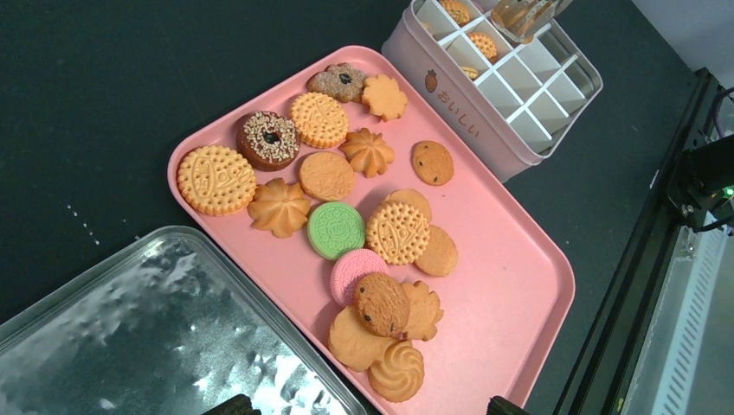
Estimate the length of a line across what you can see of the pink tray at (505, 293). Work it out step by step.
True span: about 30.6 cm
Edges: (253, 99), (528, 394)
Span in pixels = sqrt((528 - 253)^2 + (394 - 99)^2) = 403 px
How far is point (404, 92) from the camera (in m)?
0.34
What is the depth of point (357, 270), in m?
0.26
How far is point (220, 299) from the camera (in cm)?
23.2
